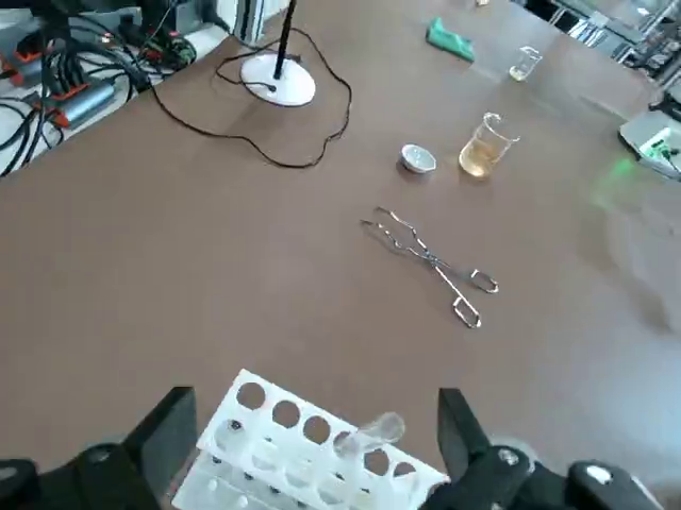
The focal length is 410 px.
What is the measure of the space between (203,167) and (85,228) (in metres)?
0.182

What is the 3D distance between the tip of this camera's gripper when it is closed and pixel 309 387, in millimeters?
318

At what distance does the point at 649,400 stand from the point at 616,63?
1.521 m

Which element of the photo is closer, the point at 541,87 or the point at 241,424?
the point at 241,424

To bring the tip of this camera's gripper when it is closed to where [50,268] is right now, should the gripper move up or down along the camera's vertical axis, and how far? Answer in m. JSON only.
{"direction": "up", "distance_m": 0.043}

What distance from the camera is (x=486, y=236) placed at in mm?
716

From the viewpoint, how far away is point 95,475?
0.090m

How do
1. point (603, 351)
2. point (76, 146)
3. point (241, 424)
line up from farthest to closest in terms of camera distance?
point (603, 351)
point (76, 146)
point (241, 424)

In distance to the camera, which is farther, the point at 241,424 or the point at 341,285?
the point at 341,285

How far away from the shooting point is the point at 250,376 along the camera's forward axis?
348 mm

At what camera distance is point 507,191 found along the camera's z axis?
820 millimetres

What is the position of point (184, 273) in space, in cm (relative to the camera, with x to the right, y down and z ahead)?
(-18.7, 1.5, 48.9)

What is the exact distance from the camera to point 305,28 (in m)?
0.942

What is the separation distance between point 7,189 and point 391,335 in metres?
0.491

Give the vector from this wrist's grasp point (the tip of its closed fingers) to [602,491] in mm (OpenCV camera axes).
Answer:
(61, -3, -72)

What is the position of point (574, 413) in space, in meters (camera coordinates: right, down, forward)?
(0.315, 0.208, 0.556)

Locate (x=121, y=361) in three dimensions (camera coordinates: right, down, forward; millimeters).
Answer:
(-220, 101, 410)

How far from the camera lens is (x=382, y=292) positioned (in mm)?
570

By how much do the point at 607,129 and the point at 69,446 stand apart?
4.618ft

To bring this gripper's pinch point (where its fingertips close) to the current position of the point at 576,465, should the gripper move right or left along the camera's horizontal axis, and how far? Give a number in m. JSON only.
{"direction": "right", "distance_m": 0.061}

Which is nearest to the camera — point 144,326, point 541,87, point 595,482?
point 595,482

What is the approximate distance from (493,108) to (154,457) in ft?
3.574

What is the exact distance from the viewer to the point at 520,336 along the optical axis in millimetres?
607

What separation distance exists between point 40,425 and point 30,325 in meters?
0.101

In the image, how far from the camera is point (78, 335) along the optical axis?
1.348ft

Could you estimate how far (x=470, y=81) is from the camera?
1063 millimetres
